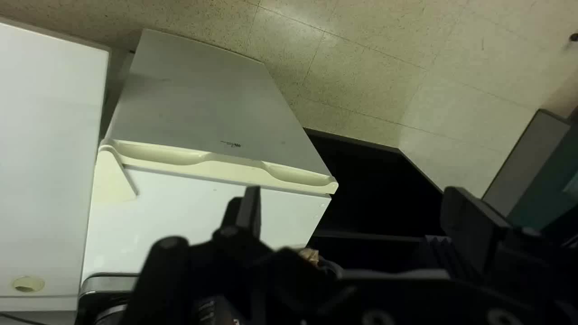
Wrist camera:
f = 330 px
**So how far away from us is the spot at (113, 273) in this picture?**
68.4 cm or so.

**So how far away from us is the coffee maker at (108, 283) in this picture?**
66.3 cm or so.

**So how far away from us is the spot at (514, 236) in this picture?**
11.6 cm or so.

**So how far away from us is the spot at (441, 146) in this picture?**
175.9 cm or so.

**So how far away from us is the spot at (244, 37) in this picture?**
123.5 cm or so.

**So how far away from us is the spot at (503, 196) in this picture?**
202.9 cm or so.

